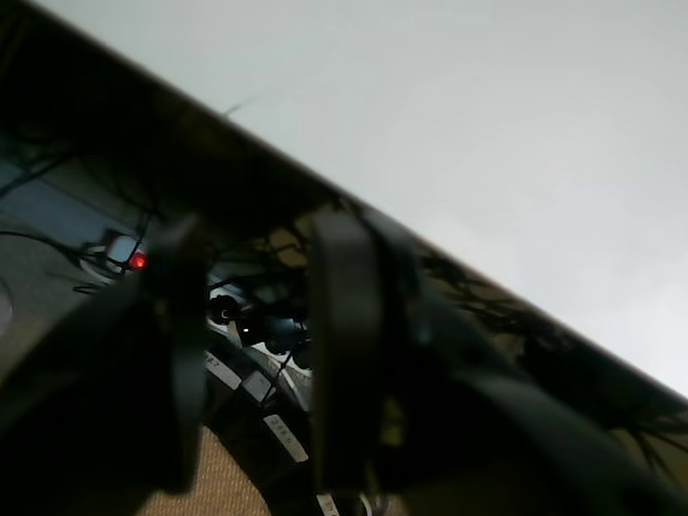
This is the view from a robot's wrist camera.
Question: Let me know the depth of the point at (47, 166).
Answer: 0.894 m

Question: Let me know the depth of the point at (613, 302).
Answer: 0.191 m

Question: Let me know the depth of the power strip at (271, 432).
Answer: 0.973 m

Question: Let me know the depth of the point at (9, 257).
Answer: 0.888 m

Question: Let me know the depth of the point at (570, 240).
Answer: 0.190 m

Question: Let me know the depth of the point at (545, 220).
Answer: 0.189 m

